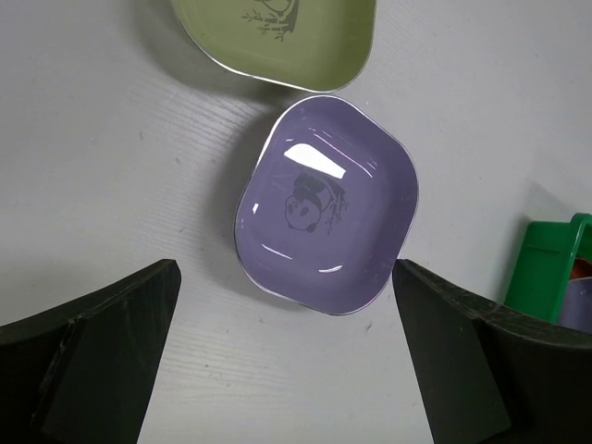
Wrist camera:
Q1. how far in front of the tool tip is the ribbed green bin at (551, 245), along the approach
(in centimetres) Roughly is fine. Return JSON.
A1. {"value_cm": 16}

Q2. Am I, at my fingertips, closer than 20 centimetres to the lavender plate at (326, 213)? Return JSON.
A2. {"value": true}

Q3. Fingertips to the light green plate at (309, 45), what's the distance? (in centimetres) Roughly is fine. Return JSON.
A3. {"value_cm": 19}

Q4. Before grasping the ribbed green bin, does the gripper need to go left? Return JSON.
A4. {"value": false}

